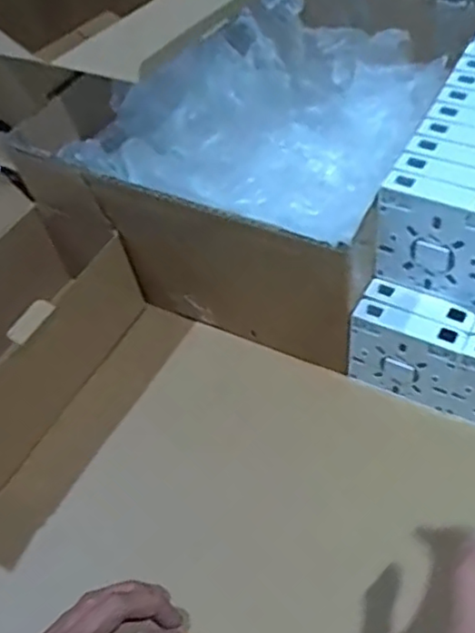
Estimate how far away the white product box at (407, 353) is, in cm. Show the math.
Edges: (349, 336), (458, 368)
Physical span ~ 9.1 cm
Apparent span = sqrt((458 - 349)**2 + (368 - 336)**2) = 114 px
Focal length ~ 620 px
Depth = focal length * physical span / apparent span = 620 * 9.1 / 114 = 49.5 cm
